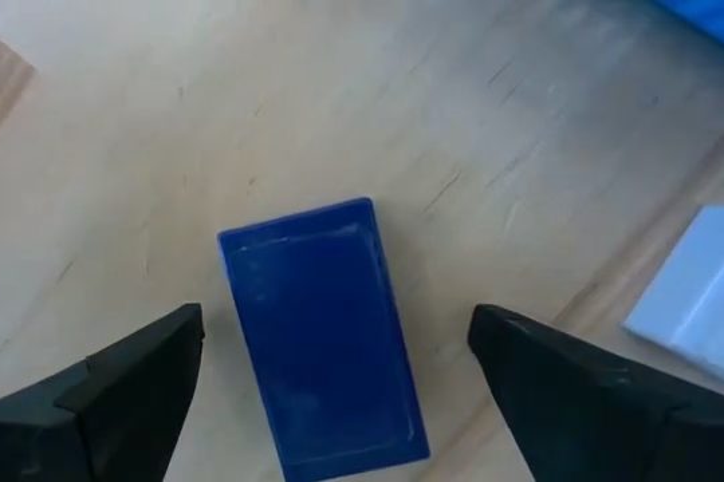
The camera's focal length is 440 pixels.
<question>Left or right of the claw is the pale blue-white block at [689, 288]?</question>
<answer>right</answer>
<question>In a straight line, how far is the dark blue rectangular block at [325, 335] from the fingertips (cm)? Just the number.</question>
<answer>1.9</answer>
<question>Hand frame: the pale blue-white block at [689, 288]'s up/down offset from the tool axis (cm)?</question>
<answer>up: 1.5</answer>
